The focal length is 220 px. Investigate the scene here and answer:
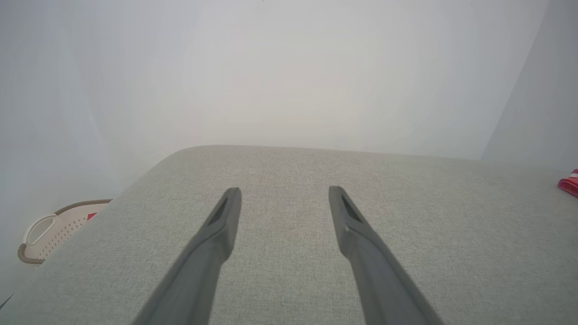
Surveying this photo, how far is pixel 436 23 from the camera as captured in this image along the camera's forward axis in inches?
23.38

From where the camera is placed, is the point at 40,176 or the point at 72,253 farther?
the point at 40,176

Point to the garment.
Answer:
(570, 184)

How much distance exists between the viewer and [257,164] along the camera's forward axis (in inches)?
18.31

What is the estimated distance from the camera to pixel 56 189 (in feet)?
2.214

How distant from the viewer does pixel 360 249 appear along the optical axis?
0.234 feet

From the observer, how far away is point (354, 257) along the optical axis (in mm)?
74

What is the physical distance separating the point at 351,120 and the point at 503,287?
0.572 metres

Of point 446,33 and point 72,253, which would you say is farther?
point 446,33

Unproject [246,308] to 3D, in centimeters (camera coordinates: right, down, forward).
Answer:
(-4.1, 14.7, 21.6)

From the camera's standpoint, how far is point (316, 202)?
345 millimetres

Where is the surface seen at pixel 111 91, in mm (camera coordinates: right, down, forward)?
(-601, -227, 734)

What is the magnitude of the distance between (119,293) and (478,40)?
3.095 feet

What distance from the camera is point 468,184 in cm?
40.2

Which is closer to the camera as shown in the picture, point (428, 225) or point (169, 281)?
point (169, 281)

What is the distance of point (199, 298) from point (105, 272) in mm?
273

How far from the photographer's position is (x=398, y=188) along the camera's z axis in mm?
380

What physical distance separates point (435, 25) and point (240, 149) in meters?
0.632
